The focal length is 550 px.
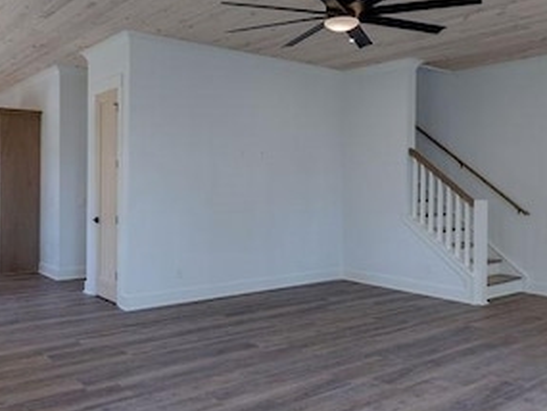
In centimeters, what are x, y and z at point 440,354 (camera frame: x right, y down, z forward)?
(130, 118, 467)

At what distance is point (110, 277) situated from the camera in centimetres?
615

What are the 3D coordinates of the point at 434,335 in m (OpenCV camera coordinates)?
(1.41, 1.16, 5.23)

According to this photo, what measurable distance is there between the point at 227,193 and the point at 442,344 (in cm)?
288

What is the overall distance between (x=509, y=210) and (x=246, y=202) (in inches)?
137

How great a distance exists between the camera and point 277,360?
14.3 feet

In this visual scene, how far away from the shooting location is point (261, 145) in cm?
692

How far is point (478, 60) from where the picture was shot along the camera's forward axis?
23.8ft

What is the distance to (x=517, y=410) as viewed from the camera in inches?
143

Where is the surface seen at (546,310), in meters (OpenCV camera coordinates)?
(2.89, 1.11, 6.38)

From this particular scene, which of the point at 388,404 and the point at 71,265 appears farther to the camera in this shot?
the point at 71,265

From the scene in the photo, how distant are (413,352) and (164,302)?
8.78 ft

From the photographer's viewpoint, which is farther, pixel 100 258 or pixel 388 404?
pixel 100 258

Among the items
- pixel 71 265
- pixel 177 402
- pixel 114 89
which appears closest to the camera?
pixel 177 402

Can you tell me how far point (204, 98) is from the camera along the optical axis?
20.6ft

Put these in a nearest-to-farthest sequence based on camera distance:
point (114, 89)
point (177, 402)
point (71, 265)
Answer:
point (177, 402), point (114, 89), point (71, 265)

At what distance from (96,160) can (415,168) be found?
4.01 meters

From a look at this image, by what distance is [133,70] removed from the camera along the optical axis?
5.62 m

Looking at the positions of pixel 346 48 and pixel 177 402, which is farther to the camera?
pixel 346 48

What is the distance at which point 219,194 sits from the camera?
21.3 feet

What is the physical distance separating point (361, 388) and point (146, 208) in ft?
10.0

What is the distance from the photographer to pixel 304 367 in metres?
4.20

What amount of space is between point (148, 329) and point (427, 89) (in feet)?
18.6
